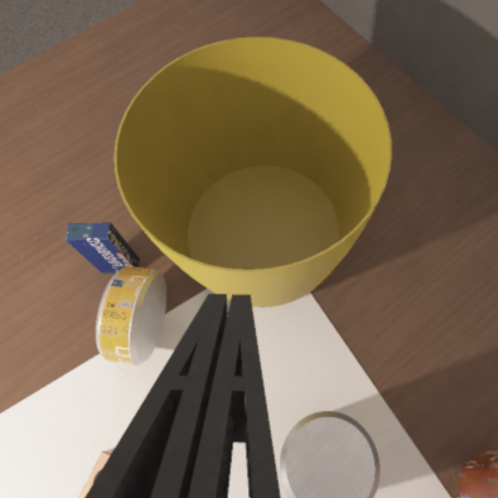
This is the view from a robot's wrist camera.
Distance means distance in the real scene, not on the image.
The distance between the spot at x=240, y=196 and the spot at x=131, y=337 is 19.8 cm.
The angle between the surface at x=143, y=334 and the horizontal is 90°.
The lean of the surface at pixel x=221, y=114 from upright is 7°.
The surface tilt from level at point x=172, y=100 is 85°.
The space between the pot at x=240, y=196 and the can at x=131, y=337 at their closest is 2.1 cm.
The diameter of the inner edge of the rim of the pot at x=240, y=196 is 20.3 cm.
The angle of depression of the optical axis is 69°.
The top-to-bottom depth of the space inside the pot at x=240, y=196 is 17.4 cm.
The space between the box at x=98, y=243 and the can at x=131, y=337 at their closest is 1.2 cm.
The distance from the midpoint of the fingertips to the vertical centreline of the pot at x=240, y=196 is 17.8 cm.
